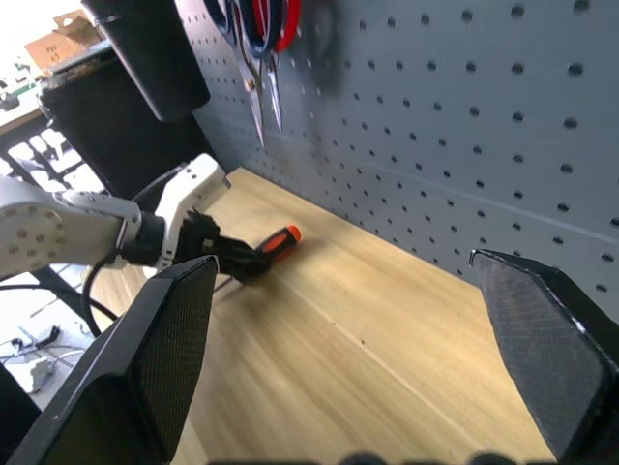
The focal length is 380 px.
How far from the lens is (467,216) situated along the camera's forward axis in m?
0.264

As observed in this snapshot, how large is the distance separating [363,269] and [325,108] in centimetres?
14.9

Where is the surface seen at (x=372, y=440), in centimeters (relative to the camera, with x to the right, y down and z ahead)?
(4.4, 13.7, 25.1)

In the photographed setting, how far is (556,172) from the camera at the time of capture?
19.3 cm

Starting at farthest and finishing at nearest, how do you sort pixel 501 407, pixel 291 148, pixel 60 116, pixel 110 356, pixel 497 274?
pixel 60 116
pixel 291 148
pixel 501 407
pixel 497 274
pixel 110 356

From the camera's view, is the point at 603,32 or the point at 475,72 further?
the point at 475,72

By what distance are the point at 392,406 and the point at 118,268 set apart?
25.6 centimetres

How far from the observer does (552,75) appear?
0.167 meters

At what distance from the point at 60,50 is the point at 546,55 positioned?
1510mm

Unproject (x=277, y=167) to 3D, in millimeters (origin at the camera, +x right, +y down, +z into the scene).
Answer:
(-38, -85, 490)

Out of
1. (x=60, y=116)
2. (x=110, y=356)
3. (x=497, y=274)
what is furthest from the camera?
(x=60, y=116)

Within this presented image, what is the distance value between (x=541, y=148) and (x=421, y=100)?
0.075m

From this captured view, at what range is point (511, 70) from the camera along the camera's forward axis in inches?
7.10

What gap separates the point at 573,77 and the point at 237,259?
29.9 centimetres

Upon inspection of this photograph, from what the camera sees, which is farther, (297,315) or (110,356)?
(297,315)

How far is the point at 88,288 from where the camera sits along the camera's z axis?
0.340 meters

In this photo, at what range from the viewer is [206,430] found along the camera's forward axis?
0.299 m

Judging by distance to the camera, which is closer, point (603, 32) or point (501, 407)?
point (603, 32)

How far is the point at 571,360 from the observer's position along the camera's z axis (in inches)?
2.59

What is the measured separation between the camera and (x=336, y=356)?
0.994ft

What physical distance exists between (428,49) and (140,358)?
8.38 inches

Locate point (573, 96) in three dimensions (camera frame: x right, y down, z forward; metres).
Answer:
(0.117, -0.060, 0.166)

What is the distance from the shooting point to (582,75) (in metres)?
0.158
